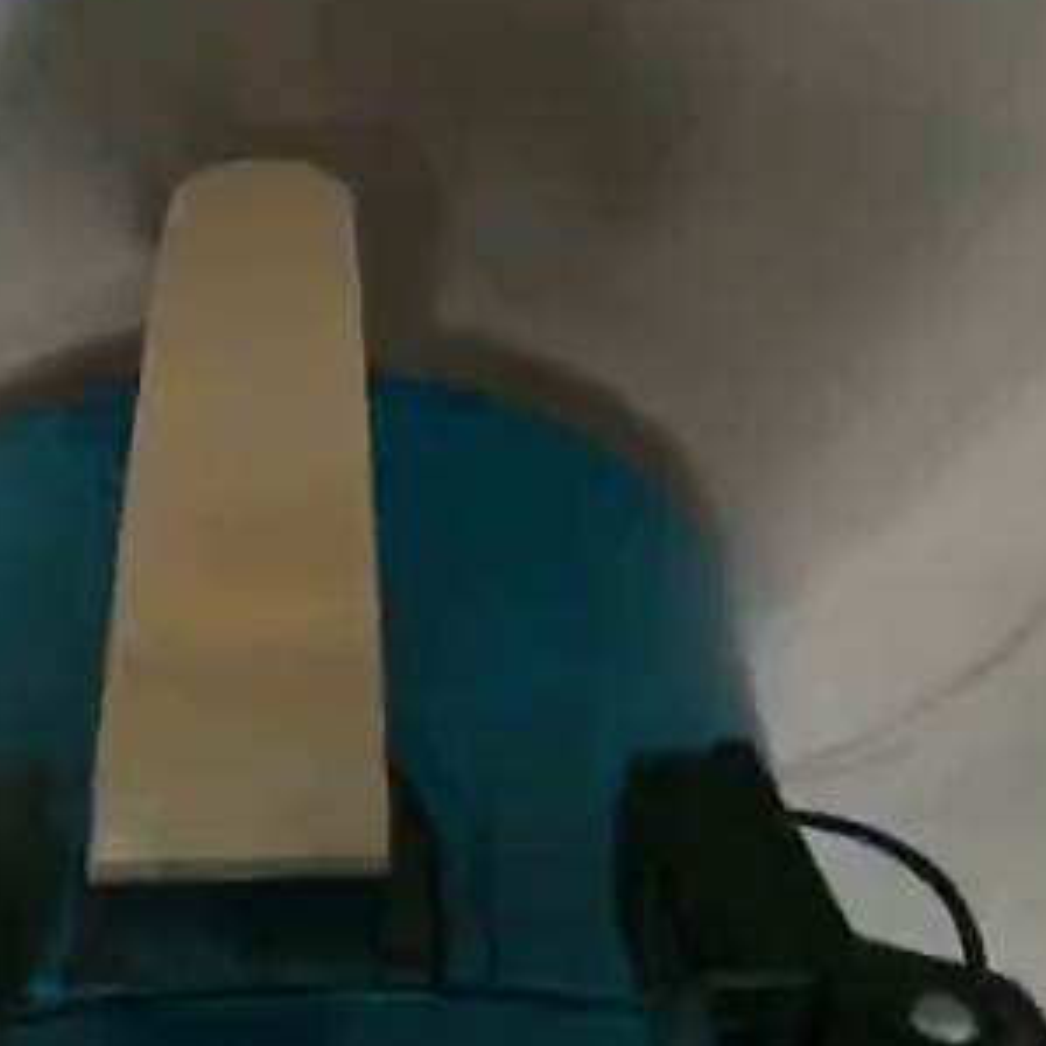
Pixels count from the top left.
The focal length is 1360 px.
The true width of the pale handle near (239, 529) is 3.4 centimetres.
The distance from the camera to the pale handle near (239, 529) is 17.9 centimetres.
